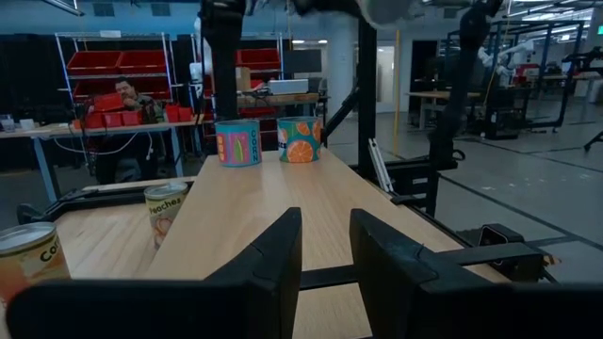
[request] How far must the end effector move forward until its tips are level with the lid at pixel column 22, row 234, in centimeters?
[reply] 21.8 cm along the approach axis.
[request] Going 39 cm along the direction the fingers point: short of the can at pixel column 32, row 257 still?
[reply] no
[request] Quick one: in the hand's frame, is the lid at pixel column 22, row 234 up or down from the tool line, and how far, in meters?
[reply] Move 0.139 m down.
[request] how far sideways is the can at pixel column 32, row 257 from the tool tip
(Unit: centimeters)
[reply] About 32.4 cm to the left.
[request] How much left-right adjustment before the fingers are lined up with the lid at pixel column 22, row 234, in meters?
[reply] That's 0.350 m to the left.
